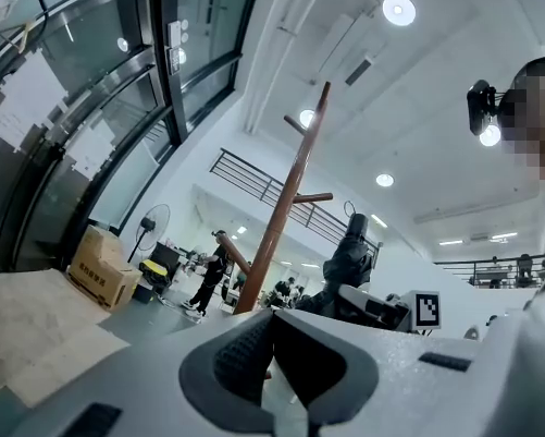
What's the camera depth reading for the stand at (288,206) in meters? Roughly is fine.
Around 0.3 metres.
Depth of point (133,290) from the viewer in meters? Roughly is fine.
The depth is 1.5 metres.
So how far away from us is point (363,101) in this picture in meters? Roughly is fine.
3.3 metres from the camera.
